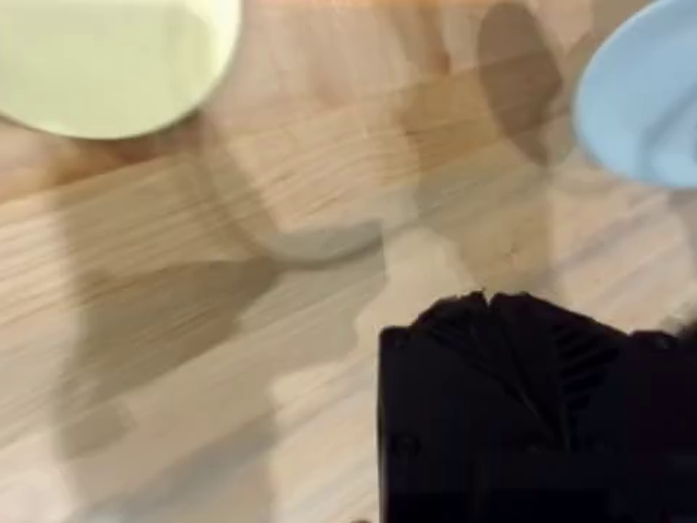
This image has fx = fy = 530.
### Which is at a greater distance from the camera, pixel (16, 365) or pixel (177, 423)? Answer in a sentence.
For pixel (16, 365) versus pixel (177, 423), the deeper object is pixel (177, 423).

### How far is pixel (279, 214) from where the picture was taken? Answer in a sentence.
Along the camera's viewing axis, pixel (279, 214) is 26 centimeters out.

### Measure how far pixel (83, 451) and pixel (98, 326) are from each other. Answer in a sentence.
The real-world distance between pixel (83, 451) and pixel (98, 326) is approximately 6 centimeters.

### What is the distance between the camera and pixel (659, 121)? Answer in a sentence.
The photo places pixel (659, 121) at a depth of 26 centimeters.

